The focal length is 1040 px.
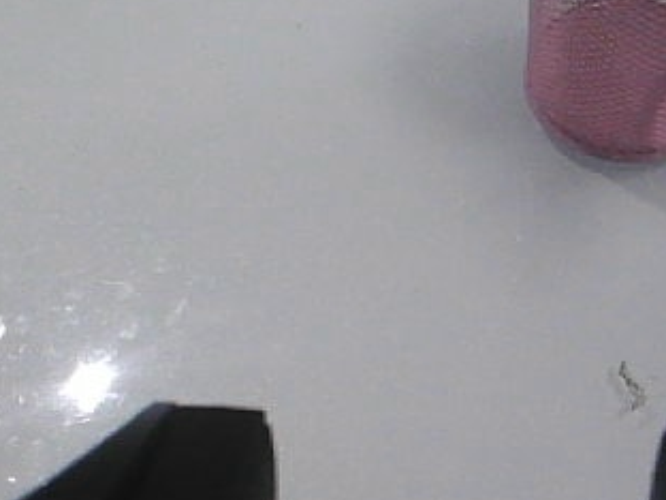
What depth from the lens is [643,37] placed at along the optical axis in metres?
0.325

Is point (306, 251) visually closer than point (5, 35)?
Yes

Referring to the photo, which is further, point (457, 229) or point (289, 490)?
point (457, 229)

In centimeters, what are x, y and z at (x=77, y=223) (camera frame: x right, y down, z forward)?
(-9.4, -1.0, 40.7)

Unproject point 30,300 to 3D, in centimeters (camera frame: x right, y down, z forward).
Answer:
(-10.6, 1.8, 39.2)

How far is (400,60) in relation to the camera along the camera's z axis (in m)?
0.426

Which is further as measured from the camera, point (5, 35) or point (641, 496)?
point (5, 35)

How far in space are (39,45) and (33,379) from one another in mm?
152

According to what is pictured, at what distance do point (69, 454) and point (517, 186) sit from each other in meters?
0.181

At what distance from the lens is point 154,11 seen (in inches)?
17.97

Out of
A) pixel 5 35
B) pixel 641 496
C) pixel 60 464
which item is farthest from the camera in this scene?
pixel 5 35

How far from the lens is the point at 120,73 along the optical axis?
1.449 feet

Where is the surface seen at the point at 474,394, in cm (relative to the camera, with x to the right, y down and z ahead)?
(4.7, 4.8, 34.8)

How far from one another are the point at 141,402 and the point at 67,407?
25 millimetres

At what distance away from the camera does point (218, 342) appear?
372 millimetres

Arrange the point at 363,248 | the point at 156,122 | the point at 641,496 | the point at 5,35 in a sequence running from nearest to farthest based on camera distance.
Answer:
the point at 641,496
the point at 363,248
the point at 156,122
the point at 5,35

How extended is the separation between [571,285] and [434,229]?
5.5cm

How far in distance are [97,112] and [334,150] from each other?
9.8 centimetres

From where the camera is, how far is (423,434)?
0.344 metres

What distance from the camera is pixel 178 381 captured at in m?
0.367

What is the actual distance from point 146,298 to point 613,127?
179 millimetres

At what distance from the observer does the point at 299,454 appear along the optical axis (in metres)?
0.347

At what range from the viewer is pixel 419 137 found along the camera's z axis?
405 millimetres
